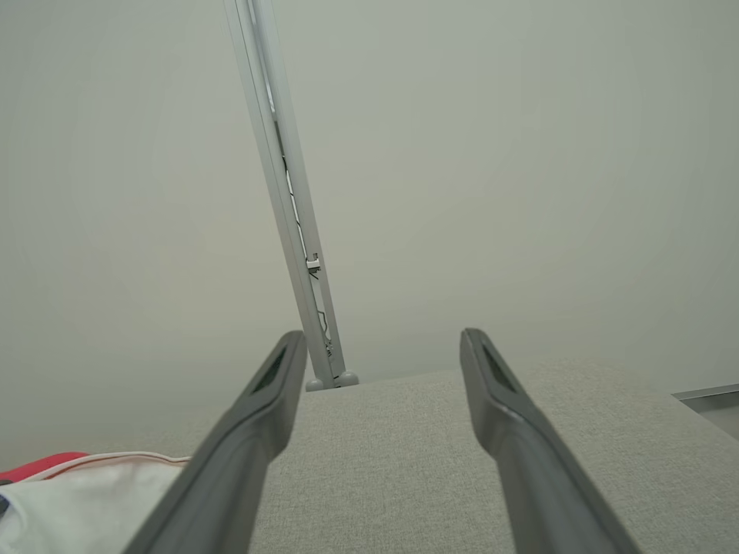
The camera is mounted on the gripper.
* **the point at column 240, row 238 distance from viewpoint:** 27.7 inches
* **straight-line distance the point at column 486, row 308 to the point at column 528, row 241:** 5.8 inches
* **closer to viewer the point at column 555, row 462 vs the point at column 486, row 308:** the point at column 555, row 462
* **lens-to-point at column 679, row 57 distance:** 24.9 inches
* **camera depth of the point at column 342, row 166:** 27.1 inches
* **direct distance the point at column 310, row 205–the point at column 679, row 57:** 26.7 inches
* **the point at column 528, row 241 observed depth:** 27.9 inches
